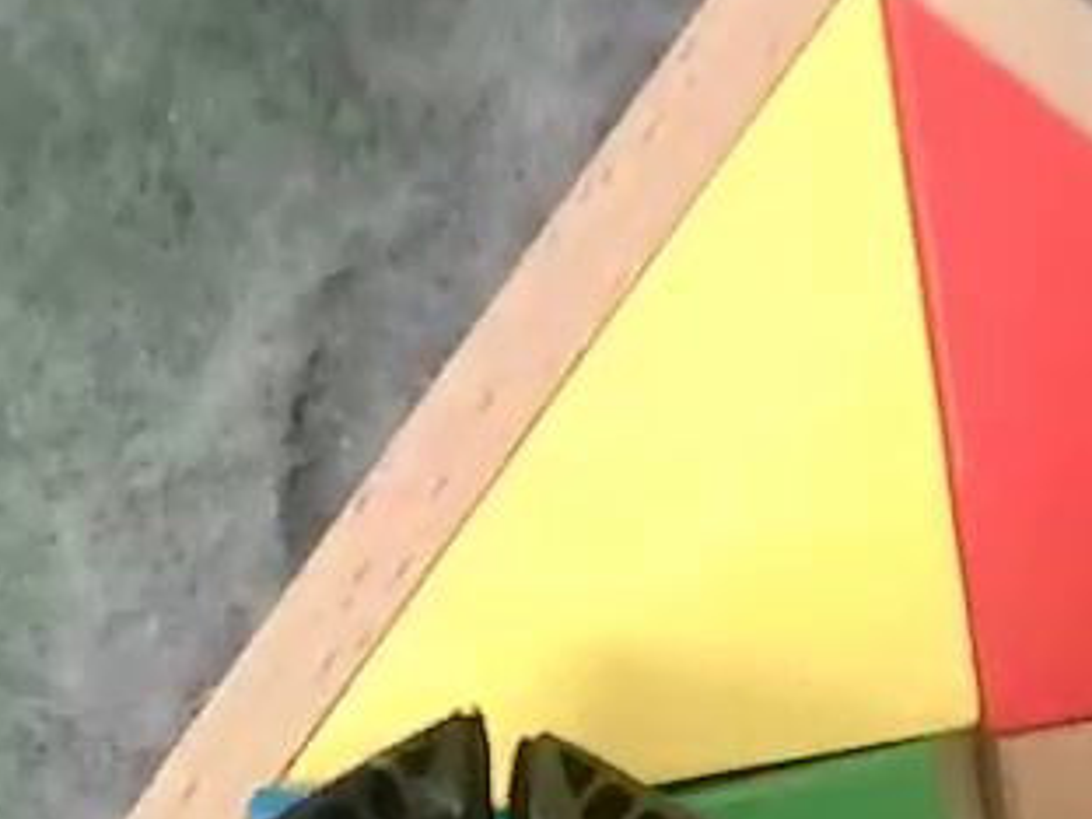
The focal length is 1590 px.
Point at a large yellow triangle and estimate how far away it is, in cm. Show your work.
Location: (701, 579)
Opposite edges: (574, 375), (970, 657)
Span in pixels = sqrt((970 - 574)**2 + (657 - 375)**2) = 486 px
Physical span ~ 4.5 cm
Depth = focal length * physical span / span in pixels = 1590 * 4.5 / 486 = 14.7 cm
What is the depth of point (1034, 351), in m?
0.146
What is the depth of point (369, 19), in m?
0.151
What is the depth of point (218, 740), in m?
0.147
